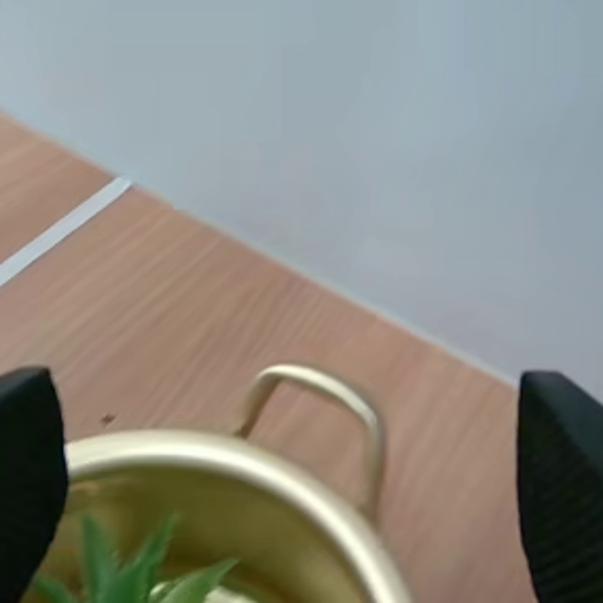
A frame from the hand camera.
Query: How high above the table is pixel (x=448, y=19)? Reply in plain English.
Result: Pixel (x=448, y=19) is 17.9 cm above the table.
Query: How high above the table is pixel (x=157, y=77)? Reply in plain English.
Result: Measured up from the table, pixel (x=157, y=77) is at 8.8 cm.
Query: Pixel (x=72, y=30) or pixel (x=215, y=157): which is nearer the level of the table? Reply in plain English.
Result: Of pixel (x=72, y=30) and pixel (x=215, y=157), pixel (x=215, y=157) is lower.
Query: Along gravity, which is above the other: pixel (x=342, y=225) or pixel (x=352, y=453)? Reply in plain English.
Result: The one that's higher is pixel (x=342, y=225).
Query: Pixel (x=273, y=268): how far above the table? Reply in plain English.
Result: Measured up from the table, pixel (x=273, y=268) is at 0.0 cm.
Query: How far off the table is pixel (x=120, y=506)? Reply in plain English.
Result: Pixel (x=120, y=506) is 5.4 cm above the table.
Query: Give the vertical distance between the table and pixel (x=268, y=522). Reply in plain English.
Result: Relative to the table, the height of pixel (x=268, y=522) is 5.3 cm.
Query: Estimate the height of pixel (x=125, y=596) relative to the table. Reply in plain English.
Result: Measured up from the table, pixel (x=125, y=596) is at 7.1 cm.
